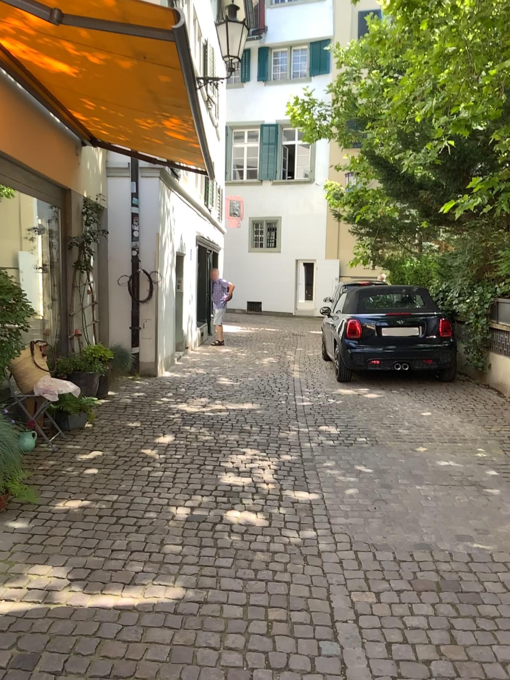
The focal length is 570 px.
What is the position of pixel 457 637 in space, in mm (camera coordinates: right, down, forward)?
(827, 1233, 2336)

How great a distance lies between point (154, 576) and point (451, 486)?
2.26m

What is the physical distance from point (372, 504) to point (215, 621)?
62.7 inches

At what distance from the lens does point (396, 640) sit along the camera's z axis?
2322 millimetres

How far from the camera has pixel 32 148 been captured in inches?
193

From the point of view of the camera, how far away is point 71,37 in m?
3.33

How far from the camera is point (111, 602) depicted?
2.48 meters

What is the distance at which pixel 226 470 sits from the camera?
4254mm

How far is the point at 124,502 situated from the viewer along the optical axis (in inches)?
141

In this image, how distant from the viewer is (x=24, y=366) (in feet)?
13.8

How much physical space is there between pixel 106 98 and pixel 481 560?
4191 millimetres

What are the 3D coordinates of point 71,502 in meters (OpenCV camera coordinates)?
(-1.15, 1.02, 3.54)

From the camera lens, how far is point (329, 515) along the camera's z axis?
3.52m

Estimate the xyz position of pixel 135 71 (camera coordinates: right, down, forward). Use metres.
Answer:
(-0.79, -1.74, 3.72)

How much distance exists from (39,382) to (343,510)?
2.47m

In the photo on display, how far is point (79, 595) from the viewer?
8.29 feet

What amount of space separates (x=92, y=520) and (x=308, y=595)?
1.37m
